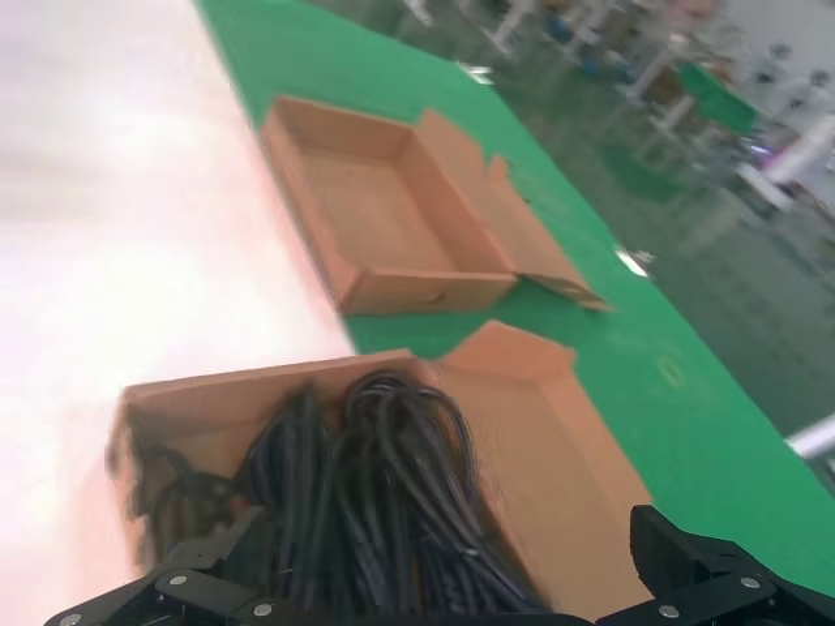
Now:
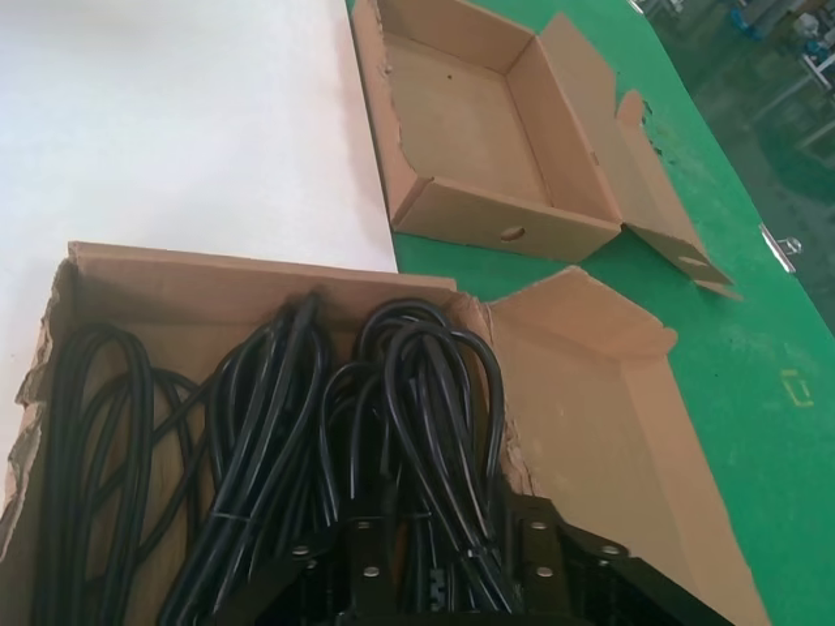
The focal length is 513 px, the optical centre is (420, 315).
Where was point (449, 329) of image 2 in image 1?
[415, 389]
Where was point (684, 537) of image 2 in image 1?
[615, 508]
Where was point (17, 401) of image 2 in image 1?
[127, 518]
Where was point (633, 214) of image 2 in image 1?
[523, 264]
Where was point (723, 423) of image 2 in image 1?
[624, 411]
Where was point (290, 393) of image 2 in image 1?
[313, 466]
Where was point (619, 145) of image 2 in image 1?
[496, 203]
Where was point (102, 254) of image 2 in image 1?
[153, 392]
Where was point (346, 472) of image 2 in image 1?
[367, 516]
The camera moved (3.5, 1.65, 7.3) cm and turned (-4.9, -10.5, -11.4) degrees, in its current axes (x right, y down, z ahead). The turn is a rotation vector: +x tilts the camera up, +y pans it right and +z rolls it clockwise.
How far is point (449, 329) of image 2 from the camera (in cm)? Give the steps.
Same point in image 1: (415, 389)
Lens distortion: small
Without the rotation = (415, 389) rotated by (4.9, 10.5, 11.4) degrees = (499, 352)
Shift in x = 499 - 449 = 50 px
Pixels from centre = 499 - 420 = 79 px
Depth = (focal length × move right - pixels from centre × move ahead) / shift = (513 × 3.5 - 79 × 7.3) / 50 = (1795.5 - 576.7) / 50 = 1218.8 / 50 = 24.4 cm
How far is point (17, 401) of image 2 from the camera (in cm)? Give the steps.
Same point in image 1: (127, 518)
Lens distortion: small
Without the rotation = (127, 518) rotated by (4.9, 10.5, 11.4) degrees = (220, 408)
Shift in x = 220 - 17 = 203 px
Pixels from centre = 220 - 420 = -200 px
Depth = (focal length × move right - pixels from centre × move ahead) / shift = (513 × 3.5 - (-200) × 7.3) / 203 = (1795.5 - (-1460)) / 203 = 3255.5 / 203 = 16.0 cm
